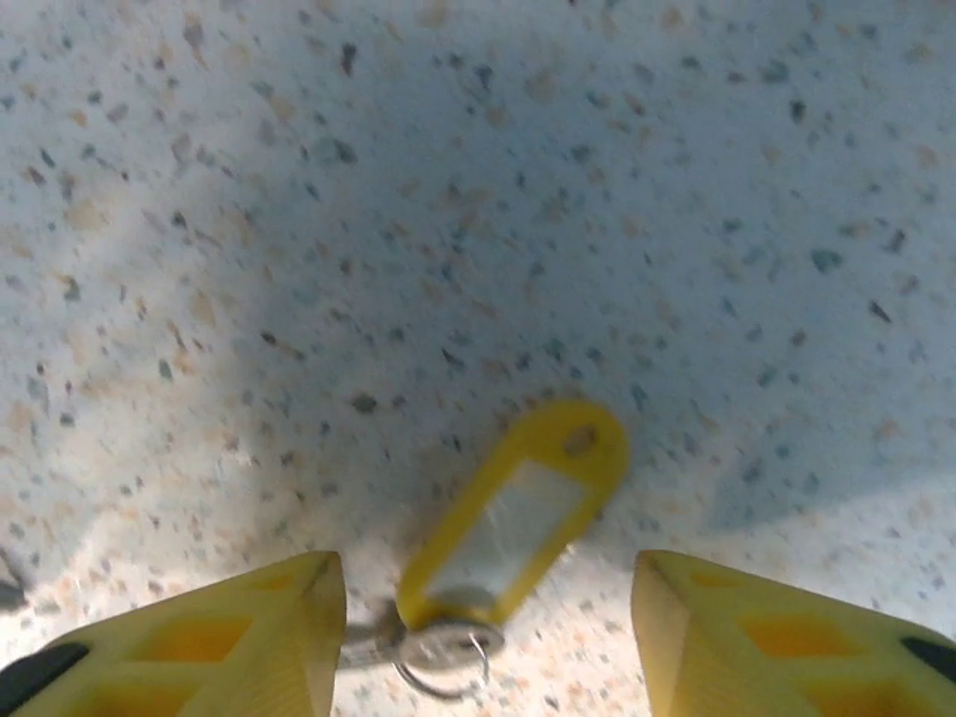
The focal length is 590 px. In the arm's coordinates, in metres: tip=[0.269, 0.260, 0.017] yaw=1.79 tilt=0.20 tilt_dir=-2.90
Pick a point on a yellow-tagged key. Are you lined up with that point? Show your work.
Yellow-tagged key: pixel (556, 466)
Where the gripper would land: (488, 572)
Gap right in the picture ≈ 0.010 m
Gap up in the picture ≈ 0.019 m
Picture right, in the arm's axes = (cos(yaw), sin(yaw)) = (cos(1.79), sin(1.79)) = (-0.217, 0.976)
Picture up, in the arm's axes = (-sin(yaw), cos(yaw)) = (-0.976, -0.217)
Move = gap right × picture right + gap up × picture up = 0.010 × (-0.217, 0.976) + 0.019 × (-0.976, -0.217) = (-0.021, 0.006) m
Target = tip + move = (0.269, 0.260) + (-0.021, 0.006) = (0.248, 0.266) m
Length of the move = √((-0.021)² + 0.006²) = 0.022 m
Lined up (within 0.02 m)? 0.022 ≥ 0.02, so no
